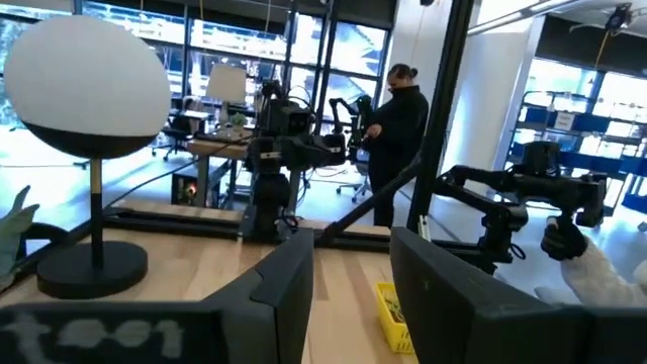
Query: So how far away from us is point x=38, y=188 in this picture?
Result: 297 cm.
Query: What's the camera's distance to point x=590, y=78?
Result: Estimated at 429 cm.
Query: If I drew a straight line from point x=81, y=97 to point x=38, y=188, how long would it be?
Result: About 344 cm apart.
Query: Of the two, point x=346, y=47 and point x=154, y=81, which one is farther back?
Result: The farther one is point x=346, y=47.
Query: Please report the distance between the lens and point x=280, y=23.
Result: Close to 410 cm.
